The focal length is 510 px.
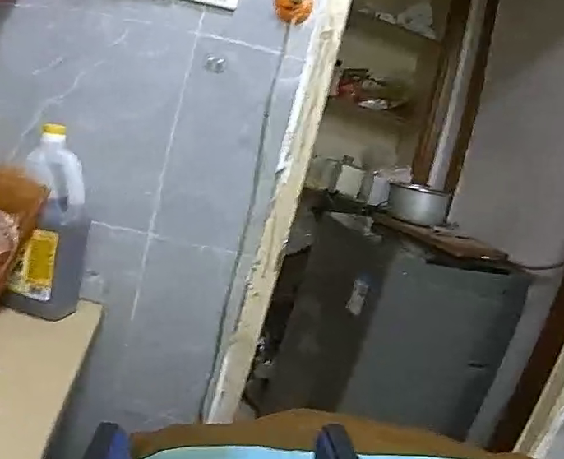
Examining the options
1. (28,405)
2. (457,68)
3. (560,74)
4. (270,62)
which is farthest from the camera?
(457,68)

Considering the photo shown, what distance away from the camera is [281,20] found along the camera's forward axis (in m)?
0.68

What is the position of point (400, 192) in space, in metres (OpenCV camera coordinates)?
(0.374, -0.120, 1.564)

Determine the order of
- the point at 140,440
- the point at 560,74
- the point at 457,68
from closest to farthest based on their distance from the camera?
the point at 140,440 < the point at 560,74 < the point at 457,68

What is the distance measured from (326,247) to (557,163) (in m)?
0.77

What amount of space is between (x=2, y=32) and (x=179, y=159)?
1.074 feet

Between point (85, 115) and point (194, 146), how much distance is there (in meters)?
0.16

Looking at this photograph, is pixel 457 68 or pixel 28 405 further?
pixel 457 68

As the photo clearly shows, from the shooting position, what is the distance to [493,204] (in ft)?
5.46

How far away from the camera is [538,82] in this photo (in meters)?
1.51

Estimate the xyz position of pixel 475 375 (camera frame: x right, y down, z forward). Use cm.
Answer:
(56.9, 40.0, 134.5)

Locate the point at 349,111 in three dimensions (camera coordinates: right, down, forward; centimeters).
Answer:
(29.3, -51.1, 213.2)

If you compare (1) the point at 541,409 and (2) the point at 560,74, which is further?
(2) the point at 560,74

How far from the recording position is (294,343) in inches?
64.84

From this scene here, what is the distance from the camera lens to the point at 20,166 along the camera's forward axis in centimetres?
60.5

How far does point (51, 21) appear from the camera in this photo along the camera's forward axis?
0.62 metres

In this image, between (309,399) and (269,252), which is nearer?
(269,252)

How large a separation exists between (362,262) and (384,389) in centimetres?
33.9

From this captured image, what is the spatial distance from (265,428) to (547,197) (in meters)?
1.23

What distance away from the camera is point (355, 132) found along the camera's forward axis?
2.16 meters

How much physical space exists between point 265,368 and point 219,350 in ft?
3.58

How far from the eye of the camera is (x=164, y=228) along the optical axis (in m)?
0.72

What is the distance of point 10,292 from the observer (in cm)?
59.6
